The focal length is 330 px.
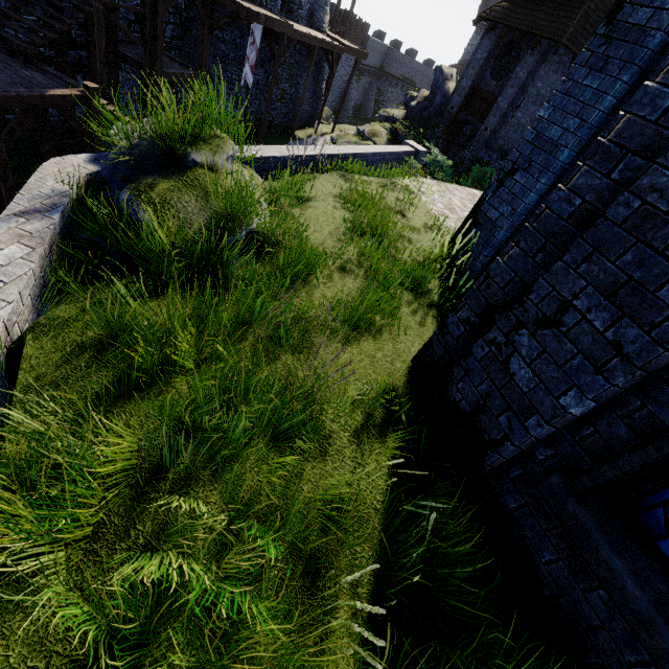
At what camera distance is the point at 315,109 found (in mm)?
27312

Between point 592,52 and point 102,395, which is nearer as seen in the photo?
point 102,395

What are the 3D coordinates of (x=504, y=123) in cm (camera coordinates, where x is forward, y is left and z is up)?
(1938, -984, 1220)

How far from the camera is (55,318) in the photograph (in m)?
3.16

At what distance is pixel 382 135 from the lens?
73.9 ft

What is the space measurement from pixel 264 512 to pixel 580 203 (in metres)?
3.35

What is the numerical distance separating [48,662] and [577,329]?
3.89 meters

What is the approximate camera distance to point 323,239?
5902mm

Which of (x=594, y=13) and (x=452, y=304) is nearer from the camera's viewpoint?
(x=452, y=304)

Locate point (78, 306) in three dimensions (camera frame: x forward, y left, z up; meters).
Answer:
(3.40, 2.60, 0.28)

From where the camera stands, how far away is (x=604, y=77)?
4.88m

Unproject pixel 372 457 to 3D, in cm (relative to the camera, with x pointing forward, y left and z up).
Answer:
(324, -37, -119)

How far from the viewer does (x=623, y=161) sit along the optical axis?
242cm

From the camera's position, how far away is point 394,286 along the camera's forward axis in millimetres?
5148

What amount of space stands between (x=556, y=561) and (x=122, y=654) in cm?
315

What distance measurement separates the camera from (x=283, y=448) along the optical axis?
9.70ft

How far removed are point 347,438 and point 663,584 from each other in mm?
2422

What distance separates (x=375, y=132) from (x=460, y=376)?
77.3ft

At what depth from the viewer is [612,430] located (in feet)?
8.14

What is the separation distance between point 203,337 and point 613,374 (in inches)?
134

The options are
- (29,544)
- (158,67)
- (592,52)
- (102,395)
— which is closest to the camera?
(29,544)

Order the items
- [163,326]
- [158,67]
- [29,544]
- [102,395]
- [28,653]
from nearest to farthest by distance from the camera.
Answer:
[28,653] → [29,544] → [102,395] → [163,326] → [158,67]

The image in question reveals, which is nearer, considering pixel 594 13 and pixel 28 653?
pixel 28 653
